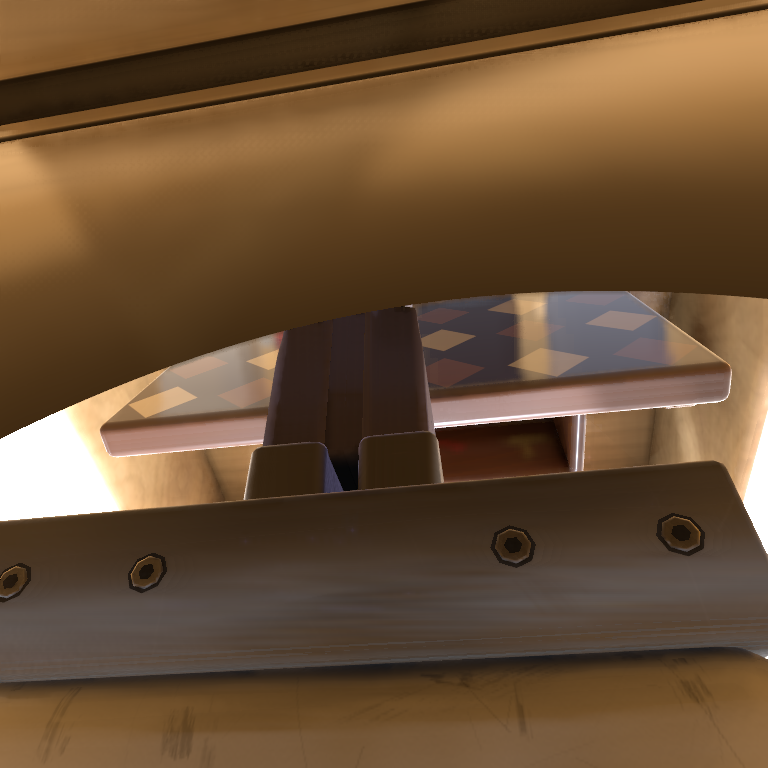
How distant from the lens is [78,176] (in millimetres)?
60

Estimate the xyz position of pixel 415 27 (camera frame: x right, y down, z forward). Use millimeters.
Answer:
(9, -102, 159)

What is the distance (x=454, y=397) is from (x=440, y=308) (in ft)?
0.288

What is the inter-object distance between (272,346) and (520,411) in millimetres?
106

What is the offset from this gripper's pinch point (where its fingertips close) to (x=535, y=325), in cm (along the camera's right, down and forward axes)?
(5.8, -0.3, 6.8)

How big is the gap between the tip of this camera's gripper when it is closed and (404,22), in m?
0.091

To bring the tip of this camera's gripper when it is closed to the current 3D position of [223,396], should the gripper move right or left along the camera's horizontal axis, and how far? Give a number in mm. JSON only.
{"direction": "left", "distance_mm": 48}

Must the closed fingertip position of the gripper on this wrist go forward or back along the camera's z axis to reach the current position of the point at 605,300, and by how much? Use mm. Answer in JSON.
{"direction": "forward", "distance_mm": 84}

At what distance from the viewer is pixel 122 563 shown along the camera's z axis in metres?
0.068

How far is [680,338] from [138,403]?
172 mm

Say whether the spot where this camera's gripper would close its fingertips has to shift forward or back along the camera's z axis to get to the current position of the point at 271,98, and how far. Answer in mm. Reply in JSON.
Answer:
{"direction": "back", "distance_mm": 20}

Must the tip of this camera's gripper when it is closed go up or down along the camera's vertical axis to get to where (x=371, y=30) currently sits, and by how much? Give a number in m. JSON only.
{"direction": "up", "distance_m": 0.085}

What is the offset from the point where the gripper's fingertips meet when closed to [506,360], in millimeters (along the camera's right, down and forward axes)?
(41, 10, 41)

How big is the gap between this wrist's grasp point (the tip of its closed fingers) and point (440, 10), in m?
0.094

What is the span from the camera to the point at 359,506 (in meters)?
0.068

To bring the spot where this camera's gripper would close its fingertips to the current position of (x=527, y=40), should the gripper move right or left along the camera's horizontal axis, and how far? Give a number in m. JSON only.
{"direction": "right", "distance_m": 0.035}

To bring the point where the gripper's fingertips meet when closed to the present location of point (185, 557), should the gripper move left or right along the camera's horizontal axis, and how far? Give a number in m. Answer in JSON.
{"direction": "left", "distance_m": 0.020}

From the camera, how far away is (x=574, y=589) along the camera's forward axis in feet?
0.190

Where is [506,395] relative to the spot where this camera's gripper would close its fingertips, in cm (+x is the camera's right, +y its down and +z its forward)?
(3.8, 2.1, 2.5)

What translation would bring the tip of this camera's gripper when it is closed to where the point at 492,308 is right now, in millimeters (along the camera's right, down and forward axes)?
(48, -13, 95)
